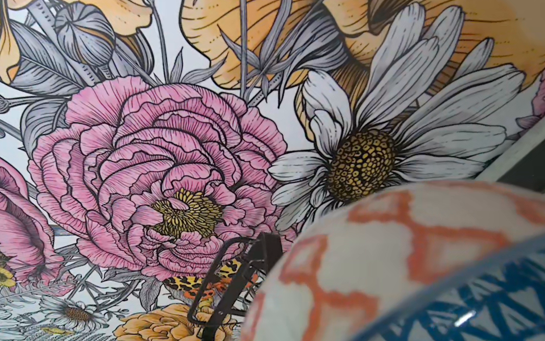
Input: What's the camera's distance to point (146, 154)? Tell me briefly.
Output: Estimated at 38.7 cm.
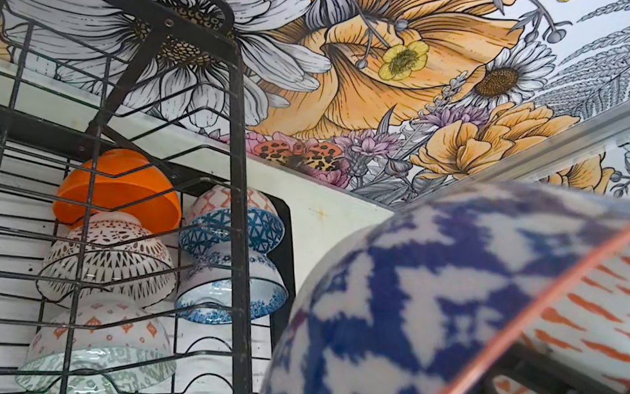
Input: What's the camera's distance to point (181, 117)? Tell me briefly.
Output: Estimated at 54.5 cm.
